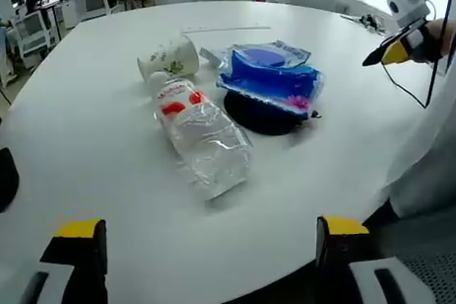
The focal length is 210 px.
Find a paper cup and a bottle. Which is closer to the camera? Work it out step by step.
Paper cup: at (175, 57), depth ~ 28.9 cm
Bottle: at (215, 148), depth ~ 17.9 cm
Compare the depths: 17.9 < 28.9
Closer to the camera: bottle
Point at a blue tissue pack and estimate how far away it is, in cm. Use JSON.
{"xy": [271, 74], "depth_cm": 26.3}
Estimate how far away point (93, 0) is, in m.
1.90
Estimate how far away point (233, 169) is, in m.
0.18
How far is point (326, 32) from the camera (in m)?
0.67
